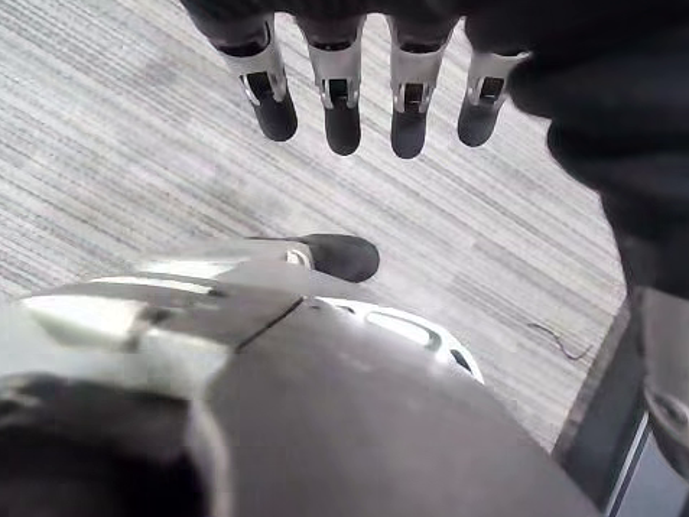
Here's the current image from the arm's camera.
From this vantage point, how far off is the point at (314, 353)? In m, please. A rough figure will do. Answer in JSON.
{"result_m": 0.12}
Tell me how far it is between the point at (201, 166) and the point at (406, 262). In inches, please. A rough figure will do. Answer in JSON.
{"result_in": 11}
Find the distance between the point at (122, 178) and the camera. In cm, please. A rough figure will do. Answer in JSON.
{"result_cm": 55}
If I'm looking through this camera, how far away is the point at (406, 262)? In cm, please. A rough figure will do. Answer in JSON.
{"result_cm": 59}
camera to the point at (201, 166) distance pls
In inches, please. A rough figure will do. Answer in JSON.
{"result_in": 22}
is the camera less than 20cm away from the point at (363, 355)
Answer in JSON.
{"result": true}
